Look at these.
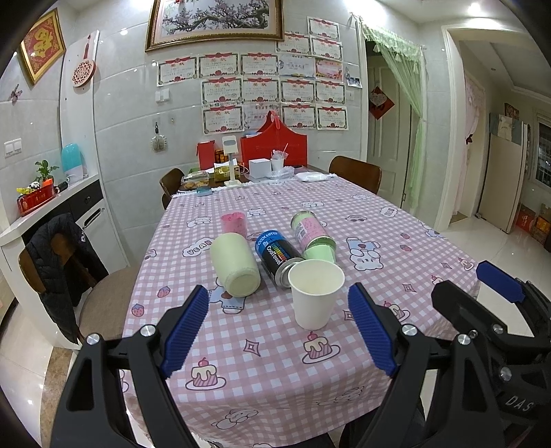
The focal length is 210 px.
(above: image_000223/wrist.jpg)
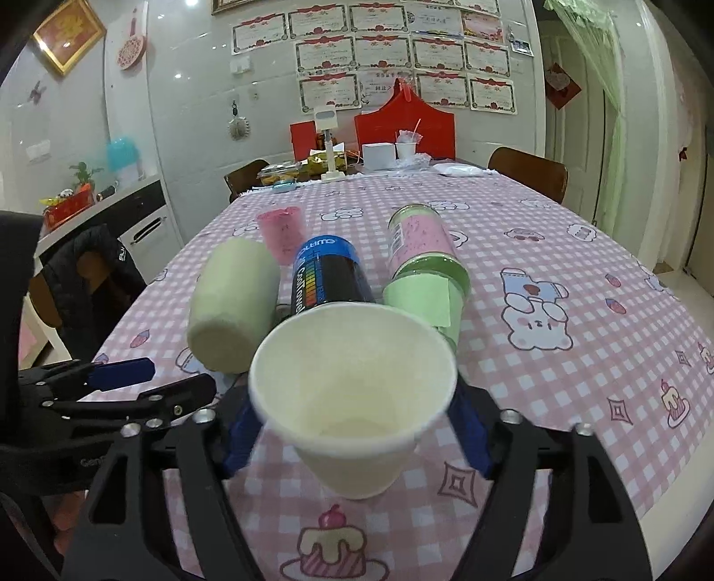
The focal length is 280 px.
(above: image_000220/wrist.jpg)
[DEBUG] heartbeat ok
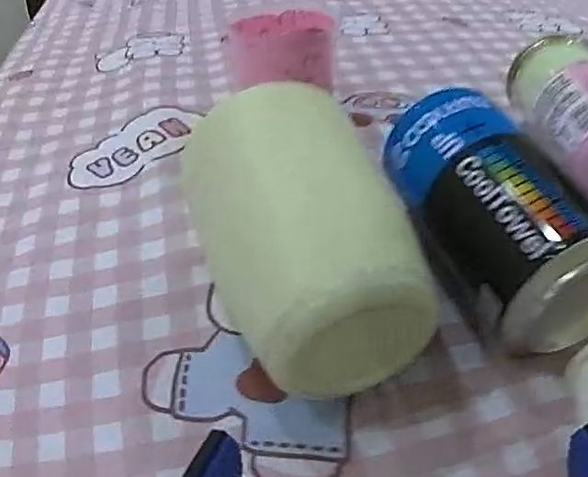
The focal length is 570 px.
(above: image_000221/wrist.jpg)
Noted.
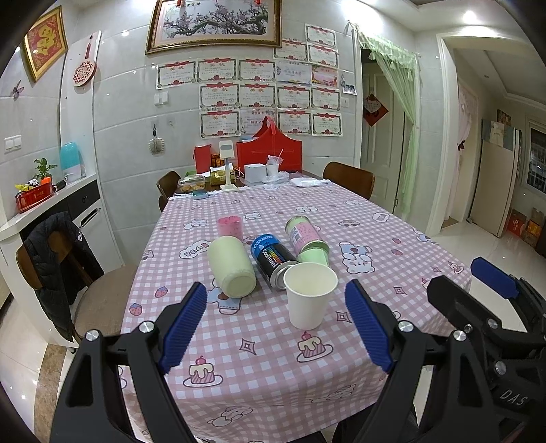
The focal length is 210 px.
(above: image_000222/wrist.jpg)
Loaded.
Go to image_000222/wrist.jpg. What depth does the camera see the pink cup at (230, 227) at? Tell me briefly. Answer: About 19.0 in from the camera.
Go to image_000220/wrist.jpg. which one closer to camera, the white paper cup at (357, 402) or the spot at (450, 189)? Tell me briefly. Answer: The white paper cup at (357, 402) sits closer.
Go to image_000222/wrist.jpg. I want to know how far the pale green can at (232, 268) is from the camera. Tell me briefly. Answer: The depth is 13.1 in.
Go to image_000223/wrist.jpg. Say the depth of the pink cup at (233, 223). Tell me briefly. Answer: 18.6 in, roughly.
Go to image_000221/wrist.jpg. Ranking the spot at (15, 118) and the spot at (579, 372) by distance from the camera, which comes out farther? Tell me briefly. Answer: The more distant is the spot at (15, 118).
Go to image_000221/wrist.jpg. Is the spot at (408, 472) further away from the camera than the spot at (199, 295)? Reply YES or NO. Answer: NO.
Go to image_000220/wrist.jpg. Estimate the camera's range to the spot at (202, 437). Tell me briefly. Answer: Estimated at 2.5 in.
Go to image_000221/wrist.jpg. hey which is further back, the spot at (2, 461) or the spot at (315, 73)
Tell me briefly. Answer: The spot at (315, 73) is deeper.
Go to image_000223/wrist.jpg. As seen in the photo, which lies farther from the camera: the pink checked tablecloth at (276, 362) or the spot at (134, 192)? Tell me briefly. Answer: Looks like the spot at (134, 192).
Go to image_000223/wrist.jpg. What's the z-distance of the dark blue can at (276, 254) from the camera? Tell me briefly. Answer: Approximately 14.1 in.
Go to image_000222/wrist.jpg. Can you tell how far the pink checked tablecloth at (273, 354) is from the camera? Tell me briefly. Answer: Looks like 9.9 in.
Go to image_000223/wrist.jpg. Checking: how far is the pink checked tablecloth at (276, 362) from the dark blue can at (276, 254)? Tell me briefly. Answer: Looks like 7.0 in.
